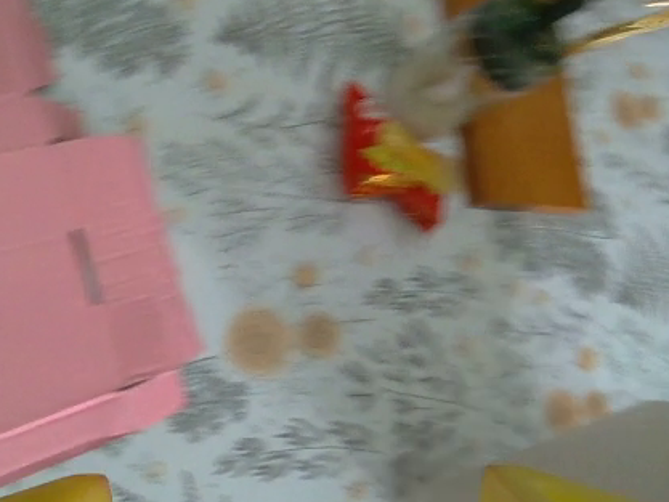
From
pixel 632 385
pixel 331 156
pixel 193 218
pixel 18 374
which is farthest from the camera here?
pixel 632 385

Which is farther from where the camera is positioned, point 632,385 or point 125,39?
point 632,385

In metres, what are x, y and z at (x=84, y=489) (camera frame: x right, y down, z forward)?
(-0.034, 0.032, 0.081)

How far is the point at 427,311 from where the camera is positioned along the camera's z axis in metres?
0.442

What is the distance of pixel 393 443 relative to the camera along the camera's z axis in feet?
1.327

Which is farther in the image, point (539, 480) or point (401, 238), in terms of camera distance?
point (401, 238)

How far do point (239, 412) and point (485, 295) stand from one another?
0.699 feet

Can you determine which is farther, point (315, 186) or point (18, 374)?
point (315, 186)

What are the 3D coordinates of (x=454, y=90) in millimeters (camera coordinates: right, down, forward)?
(76, -102, 410)

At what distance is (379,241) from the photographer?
43.2 centimetres

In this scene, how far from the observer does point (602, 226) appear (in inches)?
22.20

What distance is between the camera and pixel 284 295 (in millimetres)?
385

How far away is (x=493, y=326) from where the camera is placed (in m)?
0.471

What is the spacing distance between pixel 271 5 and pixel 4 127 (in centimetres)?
20.8

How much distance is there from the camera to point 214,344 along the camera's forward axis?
35.4 centimetres

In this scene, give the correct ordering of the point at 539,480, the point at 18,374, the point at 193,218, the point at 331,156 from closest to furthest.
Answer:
1. the point at 539,480
2. the point at 18,374
3. the point at 193,218
4. the point at 331,156

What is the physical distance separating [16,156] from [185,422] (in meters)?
0.163

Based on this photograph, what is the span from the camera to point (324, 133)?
427mm

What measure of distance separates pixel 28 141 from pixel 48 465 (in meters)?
0.160

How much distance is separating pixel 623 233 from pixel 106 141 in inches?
18.09

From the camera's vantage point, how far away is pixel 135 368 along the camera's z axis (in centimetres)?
31.2

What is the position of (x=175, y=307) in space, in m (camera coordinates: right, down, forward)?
(-0.086, 0.030, 0.331)

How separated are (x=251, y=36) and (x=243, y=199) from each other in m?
0.113
